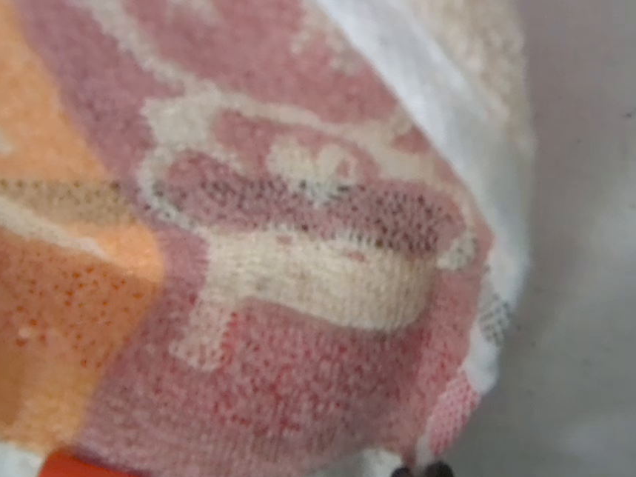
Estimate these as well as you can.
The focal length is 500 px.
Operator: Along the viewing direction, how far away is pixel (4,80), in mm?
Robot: 73
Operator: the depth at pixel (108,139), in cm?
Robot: 7.5
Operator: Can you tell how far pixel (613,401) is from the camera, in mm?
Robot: 81
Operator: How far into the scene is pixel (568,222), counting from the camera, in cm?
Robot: 7.9
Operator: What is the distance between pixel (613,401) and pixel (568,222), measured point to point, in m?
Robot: 0.031
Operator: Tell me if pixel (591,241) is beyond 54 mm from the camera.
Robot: yep
